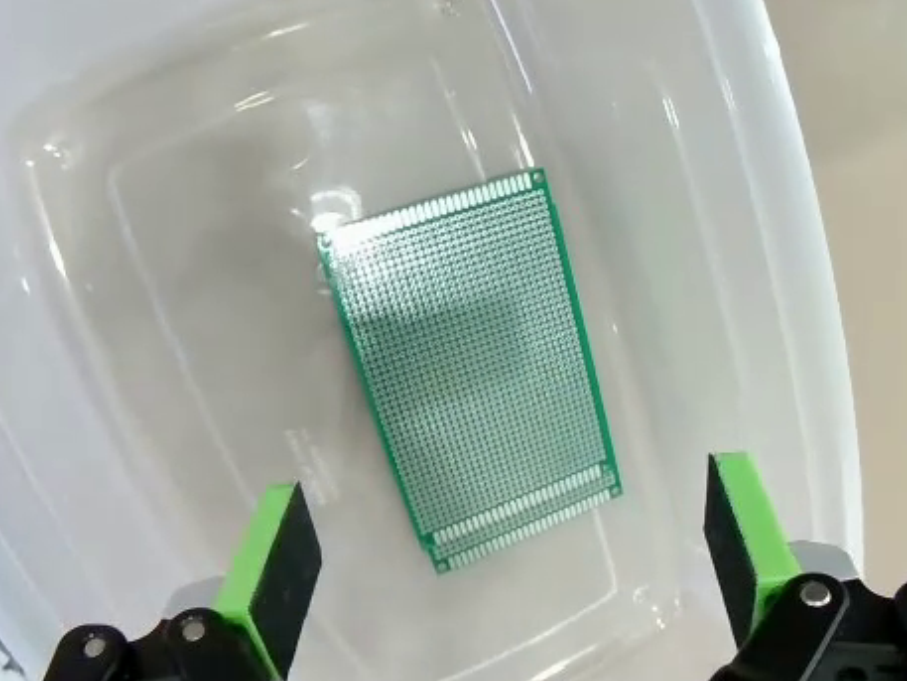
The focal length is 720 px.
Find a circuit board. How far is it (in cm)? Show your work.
Location: (473, 366)
Opposite edges: (369, 408), (585, 334)
Span in the image = √((585 − 369)² + (408 − 334)²) = 228 px
Actual span ≈ 8.3 cm
Distance = focal length × actual span / span in the image = 720 × 8.3 / 228 = 26.2 cm
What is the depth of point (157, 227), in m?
0.21
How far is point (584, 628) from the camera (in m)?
0.29
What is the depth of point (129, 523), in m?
0.22
